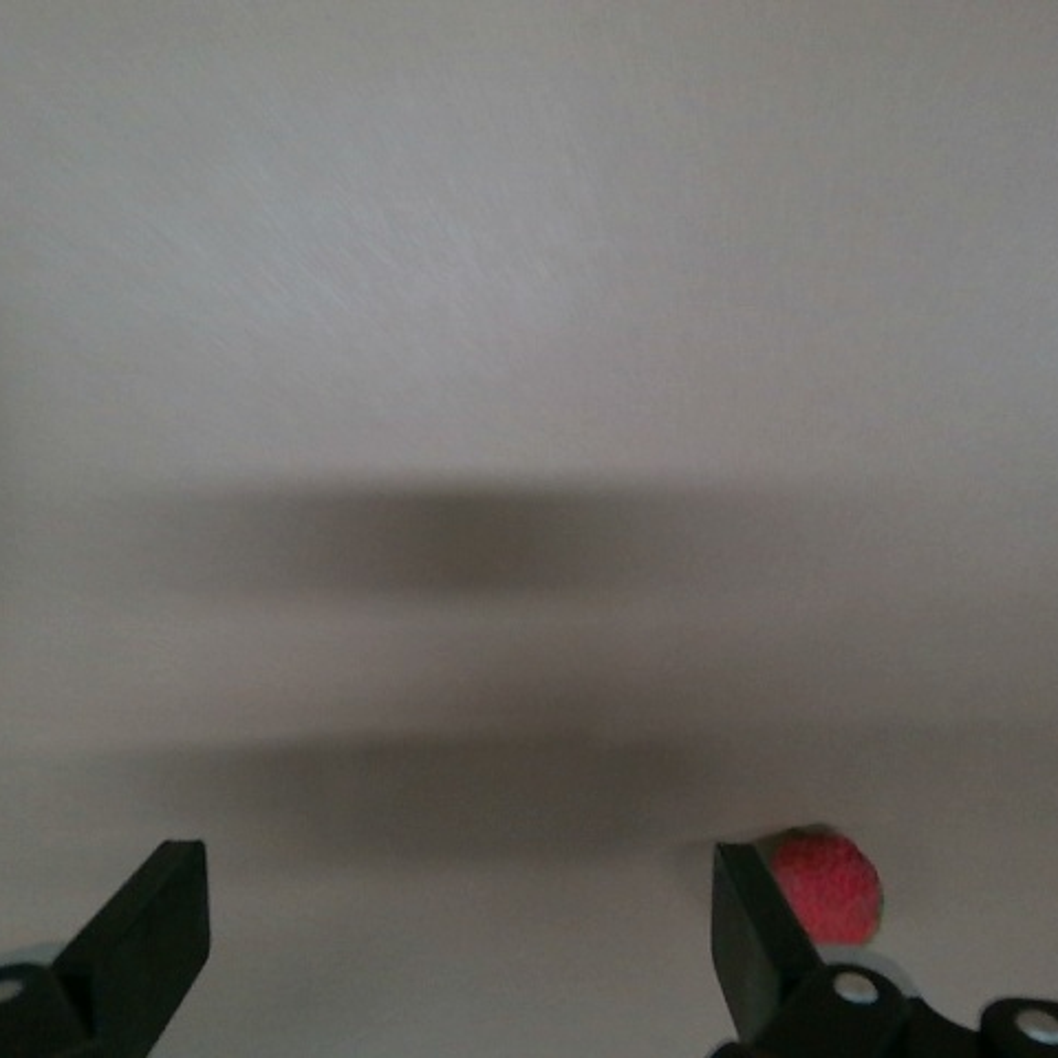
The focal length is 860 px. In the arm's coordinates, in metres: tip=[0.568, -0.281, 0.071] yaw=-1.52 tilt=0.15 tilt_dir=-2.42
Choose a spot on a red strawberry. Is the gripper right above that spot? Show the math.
Red strawberry: at (829, 882)
Where the gripper would land: (452, 704)
Offset right in the image ≈ 0.104 m
Offset up in the image ≈ -0.051 m
Image right, in the arm's axes = (cos(yaw), sin(yaw)) = (cos(-1.52), sin(-1.52)) = (0.051, -0.999)
Image up, in the arm's axes = (-sin(yaw), cos(yaw)) = (0.999, 0.051)
Move = offset right × image right + offset up × image up = 0.104 × (0.051, -0.999) + (-0.051) × (0.999, 0.051) = (-0.046, -0.106) m
New position = tip + move = (0.568, -0.281) + (-0.046, -0.106) = (0.522, -0.387) m
Length of the move = √((-0.046)² + (-0.106)²) = 0.116 m
Lined up (within 0.02 m)? 0.116 ≥ 0.02, so no
